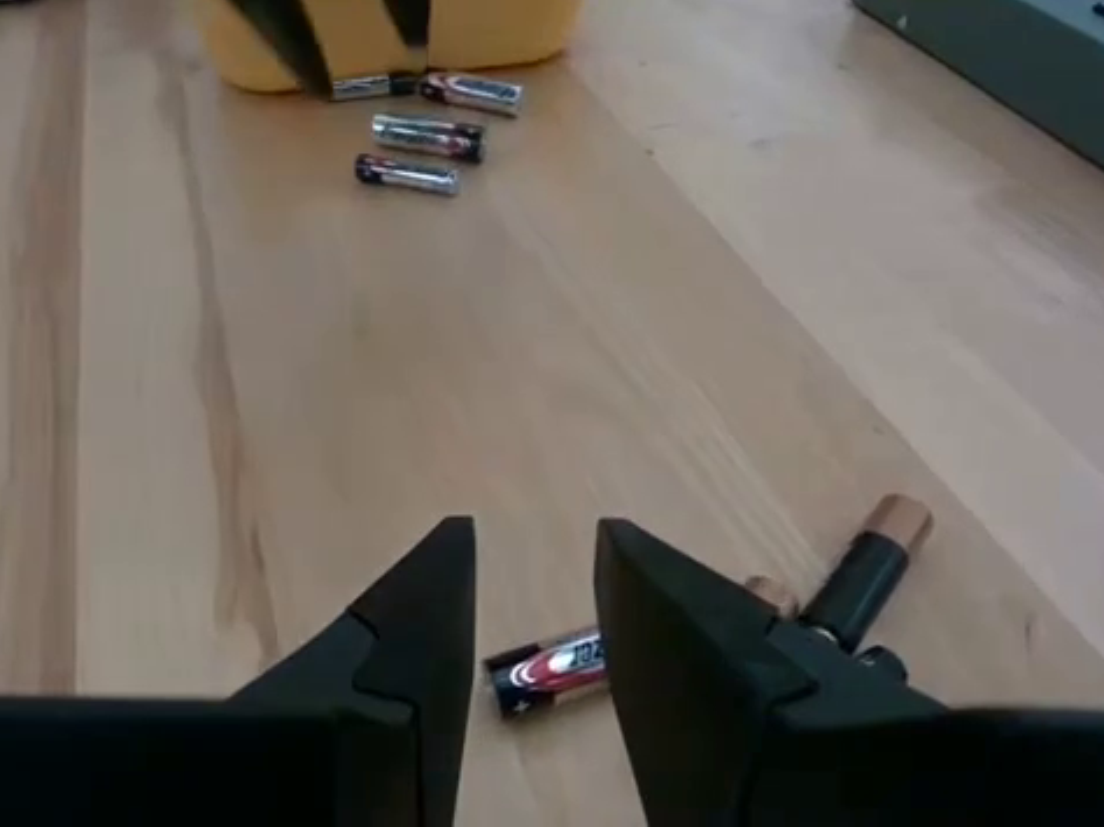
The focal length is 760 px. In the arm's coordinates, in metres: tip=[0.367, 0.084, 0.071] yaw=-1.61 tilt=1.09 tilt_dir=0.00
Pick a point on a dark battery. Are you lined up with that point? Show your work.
Dark battery: pixel (550, 672)
Going straight down, the gripper lands at: (539, 731)
Error right in the picture ≈ 0.003 m
Error up in the picture ≈ 0.009 m
Picture right, in the arm's axes = (cos(yaw), sin(yaw)) = (cos(-1.61), sin(-1.61)) = (-0.039, -0.999)
Picture up, in the arm's axes = (-sin(yaw), cos(yaw)) = (0.999, -0.039)
Move = error right × picture right + error up × picture up = 0.003 × (-0.039, -0.999) + 0.009 × (0.999, -0.039) = (0.009, -0.003) m
New position = tip + move = (0.367, 0.084) + (0.009, -0.003) = (0.376, 0.081) m
Distance to move = √(0.009² + (-0.003)²) = 0.009 m
Lined up (within 0.02 m)? 0.009 < 0.02, so yes
